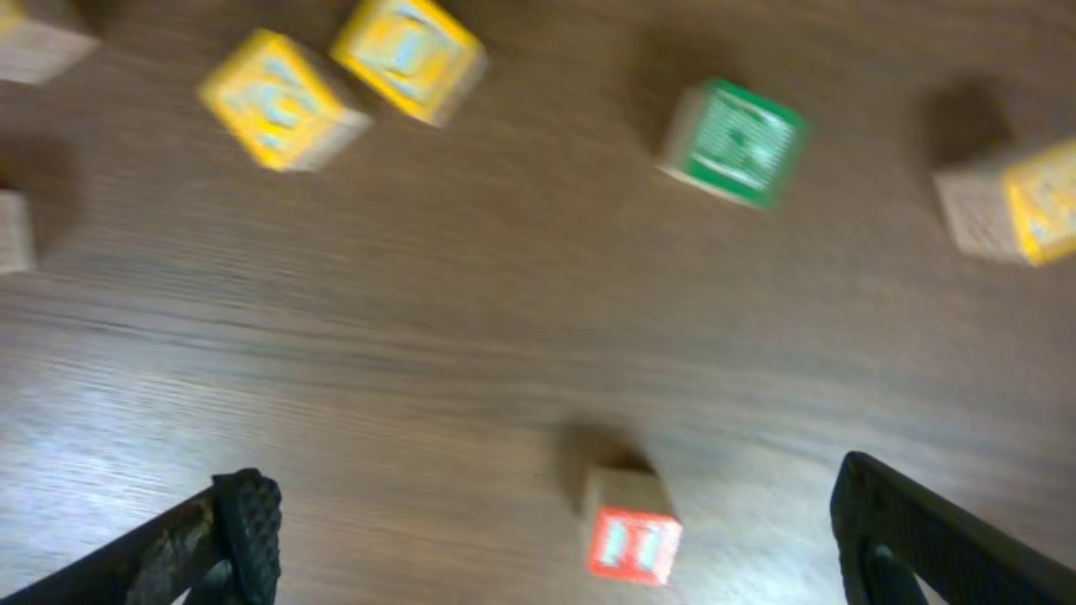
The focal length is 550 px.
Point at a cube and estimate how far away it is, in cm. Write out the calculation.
Location: (733, 142)
Edges: (710, 193), (753, 94)
Size in pixels = sqrt((753 - 710)**2 + (193 - 94)**2) = 108 px
Physical size ~ 3.2 cm
Distance from the camera = focal length * physical size / size in pixels = 550 * 3.2 / 108 = 16.3 cm
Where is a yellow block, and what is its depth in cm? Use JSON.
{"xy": [1039, 178], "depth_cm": 17.4}
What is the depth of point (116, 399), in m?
0.226
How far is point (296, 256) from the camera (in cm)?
21.2
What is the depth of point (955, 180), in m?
0.195
